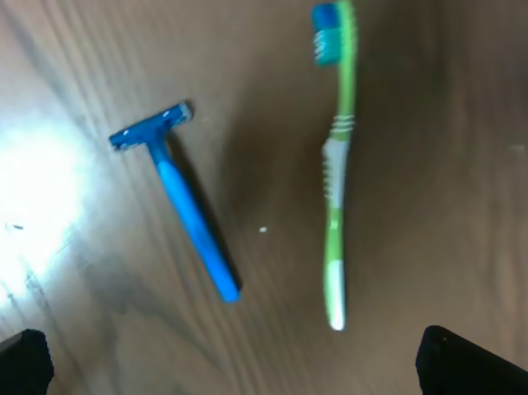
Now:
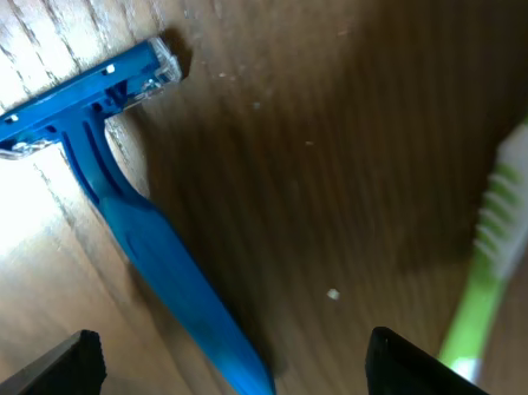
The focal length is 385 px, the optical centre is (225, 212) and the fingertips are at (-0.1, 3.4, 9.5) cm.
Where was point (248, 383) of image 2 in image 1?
[221, 277]
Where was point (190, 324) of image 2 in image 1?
[191, 233]
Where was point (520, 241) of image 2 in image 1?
[338, 186]
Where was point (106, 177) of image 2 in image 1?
[162, 153]
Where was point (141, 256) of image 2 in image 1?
[171, 191]
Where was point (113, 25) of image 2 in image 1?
[164, 100]
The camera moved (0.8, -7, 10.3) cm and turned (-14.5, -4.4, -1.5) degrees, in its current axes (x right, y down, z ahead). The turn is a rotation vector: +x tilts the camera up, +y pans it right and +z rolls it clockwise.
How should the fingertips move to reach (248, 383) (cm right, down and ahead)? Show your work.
Same point in image 1: (221, 277)
Lens distortion: small
With the camera's turn undone = (221, 277) rotated by (14.5, 4.4, 1.5) degrees = (250, 179)
Parallax in y = 179 - 383 = -204 px
Pixels from centre = 179 - 212 = -33 px
Depth = (focal length · move down - pixels from centre · move ahead) / parallax = (385 · (-7) - (-33) · 10.3) / (-204) = (-2695 - (-339.9)) / (-204) = -2355.1 / (-204) = 11.5 cm
Right of the camera = (x - centre x) · depth / focal length = (248 - 225) · 11.5 / 385 = 0.7 cm
Down from the camera = (y - centre y) · depth / focal length = (383 - 212) · 11.5 / 385 = 5.1 cm
Offset = (right, down, depth) - fingertips = (0.7, 5.1, 11.5) - (-0.1, 3.4, 9.5) = (0.8, 1.7, 2.0) cm
Between the fingers? no
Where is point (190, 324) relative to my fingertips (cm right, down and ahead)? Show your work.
Same point in image 1: (191, 233)
Lens distortion: small
With the camera's turn undone = (191, 233) rotated by (14.5, 4.4, 1.5) degrees = (221, 134)
Parallax in y = 134 - 324 = -190 px
Pixels from centre = 134 - 212 = -78 px
Depth = (focal length · move down - pixels from centre · move ahead) / parallax = (385 · (-7) - (-78) · 10.3) / (-190) = (-2695 - (-803.4)) / (-190) = -1891.6 / (-190) = 10.0 cm
Right of the camera = (x - centre x) · depth / focal length = (190 - 225) · 10.0 / 385 = -0.9 cm
Down from the camera = (y - centre y) · depth / focal length = (324 - 212) · 10.0 / 385 = 2.9 cm
Offset = (right, down, depth) - fingertips = (-0.9, 2.9, 10.0) - (-0.1, 3.4, 9.5) = (-0.8, -0.5, 0.5) cm
Between the fingers? maybe
